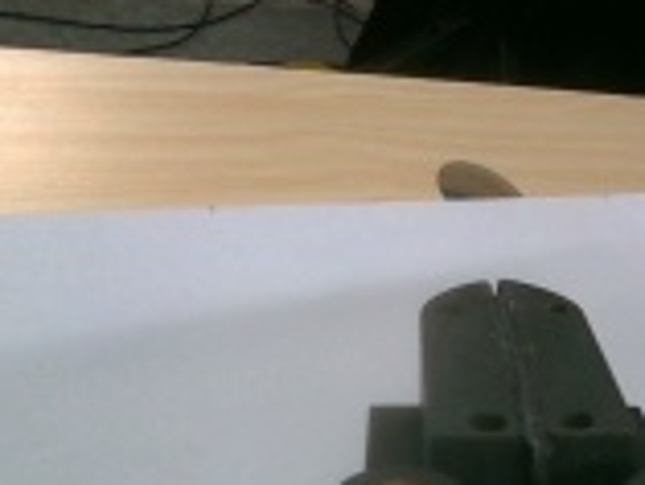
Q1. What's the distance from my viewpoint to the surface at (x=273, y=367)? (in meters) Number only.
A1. 0.244

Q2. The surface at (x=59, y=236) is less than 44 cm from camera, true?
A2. yes

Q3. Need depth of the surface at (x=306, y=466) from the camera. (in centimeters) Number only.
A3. 22.4

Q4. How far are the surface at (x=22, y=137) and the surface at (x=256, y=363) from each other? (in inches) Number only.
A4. 4.7

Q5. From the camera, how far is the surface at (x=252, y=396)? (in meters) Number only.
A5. 0.234

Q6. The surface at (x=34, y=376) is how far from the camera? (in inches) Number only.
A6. 8.4

